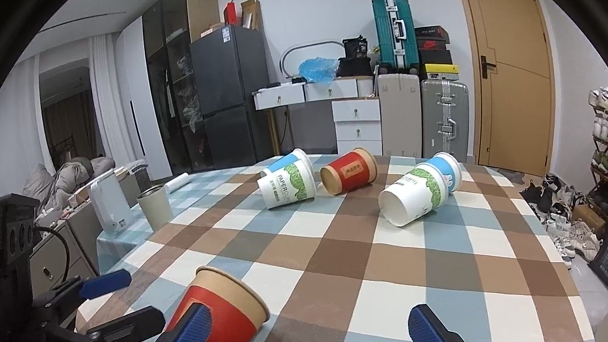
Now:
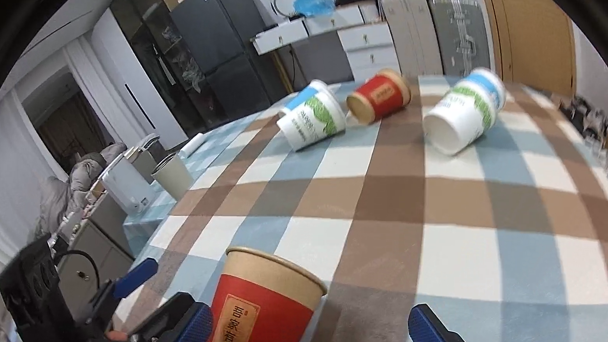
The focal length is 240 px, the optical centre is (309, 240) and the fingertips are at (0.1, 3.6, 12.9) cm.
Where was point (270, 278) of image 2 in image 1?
[230, 293]
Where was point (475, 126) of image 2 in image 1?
[424, 203]
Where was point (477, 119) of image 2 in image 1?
[426, 197]
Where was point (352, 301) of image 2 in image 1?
[292, 332]
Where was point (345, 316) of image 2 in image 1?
out of view
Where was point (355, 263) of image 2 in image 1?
[300, 304]
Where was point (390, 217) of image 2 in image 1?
[336, 272]
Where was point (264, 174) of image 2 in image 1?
[238, 224]
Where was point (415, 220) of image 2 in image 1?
[356, 276]
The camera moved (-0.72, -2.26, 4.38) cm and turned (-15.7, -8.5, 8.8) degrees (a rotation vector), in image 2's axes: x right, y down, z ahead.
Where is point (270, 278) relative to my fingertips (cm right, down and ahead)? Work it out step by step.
In image 1: (230, 293)
Lens distortion: too large to triangulate
Depth ~ 12.6 cm
Right of the camera = (x - centre x) * depth / focal length = (270 - 309) * 12.6 / 240 = -2.0 cm
Down from the camera = (y - centre y) * depth / focal length = (278 - 240) * 12.6 / 240 = 2.0 cm
From the fingertips = (right, down, depth) - fingertips = (-2.0, 2.0, 12.6) - (0.1, 3.6, 12.9) = (-2.1, -1.6, -0.3) cm
Is that point where the fingertips would close? maybe
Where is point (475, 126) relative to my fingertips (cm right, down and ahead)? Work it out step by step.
In image 1: (424, 203)
Lens distortion: too large to triangulate
Depth ~ 20.0 cm
Right of the camera ~ 18.9 cm
Down from the camera ~ -13.0 cm
From the fingertips = (right, down, depth) - fingertips = (18.9, -13.0, 20.0) - (0.1, 3.6, 12.9) = (18.8, -16.6, 7.1) cm
Is that point where the fingertips would close? no
